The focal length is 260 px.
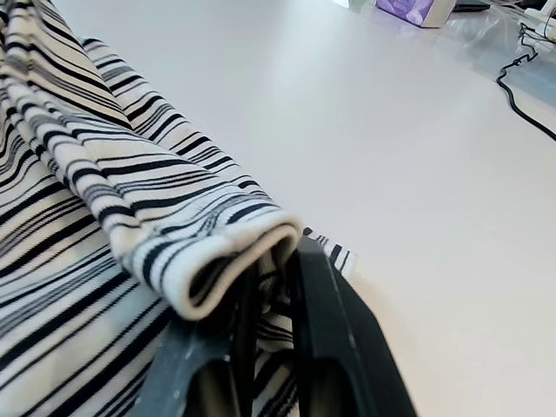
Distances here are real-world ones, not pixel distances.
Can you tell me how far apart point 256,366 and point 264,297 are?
0.073ft

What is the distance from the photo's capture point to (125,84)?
6.91 inches

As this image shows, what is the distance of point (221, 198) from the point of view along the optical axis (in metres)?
0.090

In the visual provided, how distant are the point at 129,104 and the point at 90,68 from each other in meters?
0.026

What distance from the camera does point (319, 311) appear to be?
0.060m

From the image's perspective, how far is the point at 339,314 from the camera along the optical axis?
6.0cm

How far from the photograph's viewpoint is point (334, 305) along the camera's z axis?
0.202ft

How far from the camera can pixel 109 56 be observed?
0.630ft

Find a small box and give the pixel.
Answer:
[413, 9]

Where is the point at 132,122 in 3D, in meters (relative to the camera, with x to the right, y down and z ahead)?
(-0.086, -0.062, 0.159)

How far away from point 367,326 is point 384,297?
0.265 feet

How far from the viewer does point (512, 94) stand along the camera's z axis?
1.210 ft

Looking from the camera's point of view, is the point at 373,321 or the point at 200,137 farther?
the point at 200,137

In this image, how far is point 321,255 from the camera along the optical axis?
72 mm

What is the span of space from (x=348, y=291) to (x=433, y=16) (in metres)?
0.677

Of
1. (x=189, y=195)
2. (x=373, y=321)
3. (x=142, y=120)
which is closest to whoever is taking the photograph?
(x=373, y=321)

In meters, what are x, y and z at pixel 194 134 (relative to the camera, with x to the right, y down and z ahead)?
(-0.052, -0.057, 0.167)

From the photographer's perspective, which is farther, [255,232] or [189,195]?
[189,195]

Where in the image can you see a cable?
[514, 106]
